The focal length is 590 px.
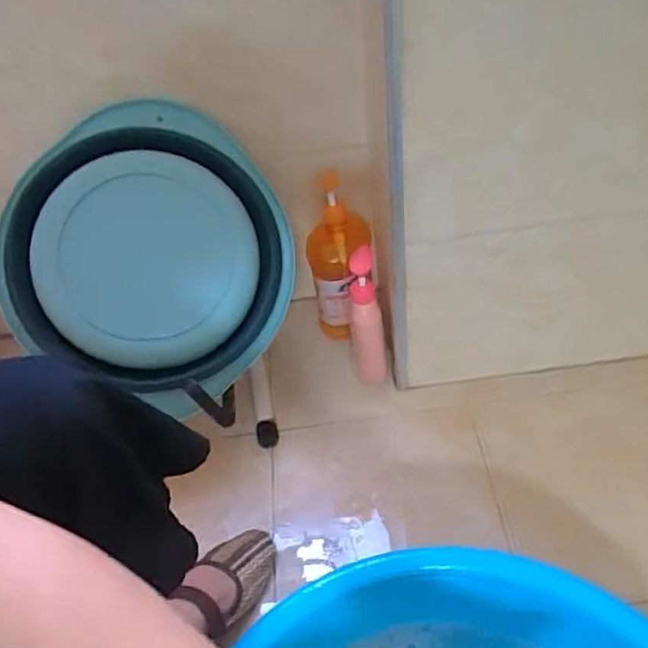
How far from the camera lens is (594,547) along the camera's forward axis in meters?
0.72

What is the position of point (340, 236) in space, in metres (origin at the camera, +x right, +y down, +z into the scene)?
(0.024, -0.126, 0.851)

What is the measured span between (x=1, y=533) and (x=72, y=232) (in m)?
0.54

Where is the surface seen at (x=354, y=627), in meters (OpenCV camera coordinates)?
(0.031, 0.303, 0.586)

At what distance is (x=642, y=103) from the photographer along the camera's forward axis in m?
0.60

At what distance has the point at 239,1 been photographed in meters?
0.78

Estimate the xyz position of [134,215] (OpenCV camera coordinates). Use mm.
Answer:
(-239, -136, 745)

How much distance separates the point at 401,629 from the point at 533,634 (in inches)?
5.15

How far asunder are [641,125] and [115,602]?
0.65 meters

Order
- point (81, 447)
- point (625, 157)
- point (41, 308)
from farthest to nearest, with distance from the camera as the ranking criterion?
point (41, 308), point (625, 157), point (81, 447)

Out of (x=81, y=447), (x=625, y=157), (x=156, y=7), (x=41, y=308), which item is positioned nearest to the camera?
(x=81, y=447)

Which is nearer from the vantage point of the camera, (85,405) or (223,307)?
(85,405)

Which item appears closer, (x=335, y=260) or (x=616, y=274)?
(x=616, y=274)

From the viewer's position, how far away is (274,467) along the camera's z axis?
2.773 feet

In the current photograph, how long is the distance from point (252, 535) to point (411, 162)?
49.9 cm

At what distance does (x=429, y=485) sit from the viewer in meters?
0.80

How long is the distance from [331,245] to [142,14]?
16.15 inches

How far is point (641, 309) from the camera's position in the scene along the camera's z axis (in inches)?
31.60

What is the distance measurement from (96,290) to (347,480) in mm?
420

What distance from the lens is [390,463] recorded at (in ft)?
2.73

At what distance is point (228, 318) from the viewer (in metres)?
0.77

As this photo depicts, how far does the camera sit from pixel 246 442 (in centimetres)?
86.7
